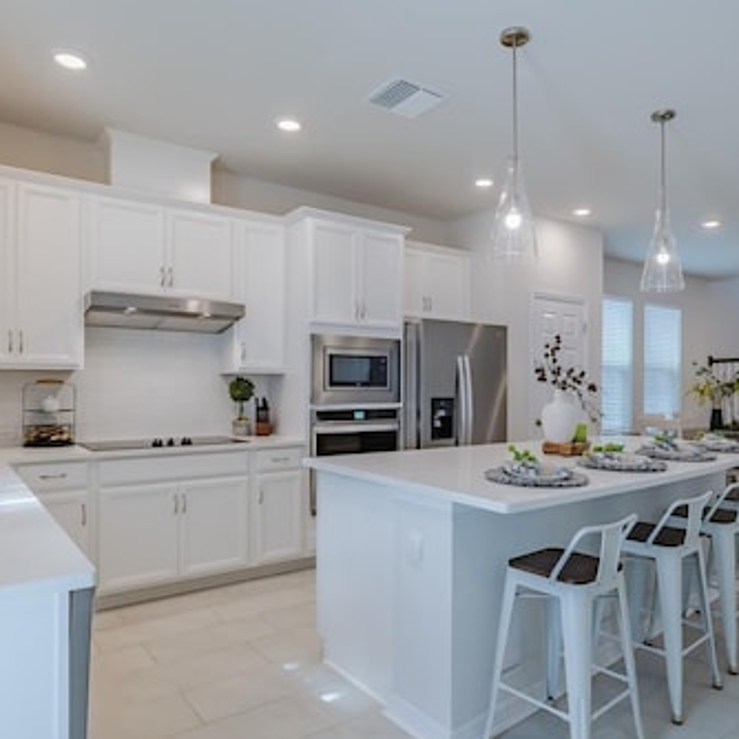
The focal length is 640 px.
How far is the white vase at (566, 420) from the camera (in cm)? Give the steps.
Edges: (563, 390), (563, 444)
True span ≈ 27.2 cm
Span in the image = 444 − 390 = 54 px
Distance = focal length × true span / span in the image = 640 × 27.2 / 54 = 322.4 cm
